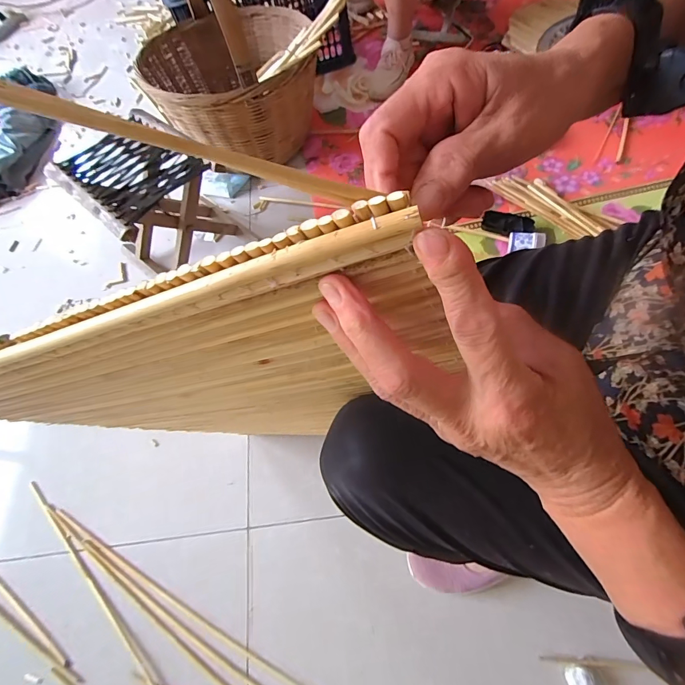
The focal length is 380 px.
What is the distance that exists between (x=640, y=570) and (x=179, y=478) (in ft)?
2.255

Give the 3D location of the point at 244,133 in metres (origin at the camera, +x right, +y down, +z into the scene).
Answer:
(-0.222, -0.477, 0.838)

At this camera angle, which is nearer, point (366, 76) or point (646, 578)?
point (646, 578)

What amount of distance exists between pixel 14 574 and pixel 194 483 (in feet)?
1.040

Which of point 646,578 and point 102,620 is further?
point 102,620

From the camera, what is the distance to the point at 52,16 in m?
1.368

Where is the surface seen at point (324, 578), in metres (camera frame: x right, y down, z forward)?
(-0.027, 0.362, 0.610)

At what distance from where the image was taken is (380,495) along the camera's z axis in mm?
287

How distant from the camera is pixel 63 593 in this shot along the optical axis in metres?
0.656

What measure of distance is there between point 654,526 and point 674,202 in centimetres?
20.3

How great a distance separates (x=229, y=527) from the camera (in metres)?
0.663

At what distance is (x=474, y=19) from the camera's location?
1.177m

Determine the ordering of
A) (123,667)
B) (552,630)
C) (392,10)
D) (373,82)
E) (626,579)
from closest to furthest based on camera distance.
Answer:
(626,579), (552,630), (123,667), (392,10), (373,82)

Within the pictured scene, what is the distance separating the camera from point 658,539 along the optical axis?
0.575ft

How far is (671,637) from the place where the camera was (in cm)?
17.3

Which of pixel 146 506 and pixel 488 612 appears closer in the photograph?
pixel 488 612

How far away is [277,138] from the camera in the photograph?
0.887 metres

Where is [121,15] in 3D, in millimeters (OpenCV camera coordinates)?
(-826, -1229, 1370)

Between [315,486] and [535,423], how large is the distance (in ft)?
1.854

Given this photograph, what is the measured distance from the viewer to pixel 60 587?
66.0cm

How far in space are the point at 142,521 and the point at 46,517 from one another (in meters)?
0.178

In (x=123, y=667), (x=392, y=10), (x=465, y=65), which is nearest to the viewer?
(x=465, y=65)

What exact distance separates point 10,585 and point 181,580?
0.954ft
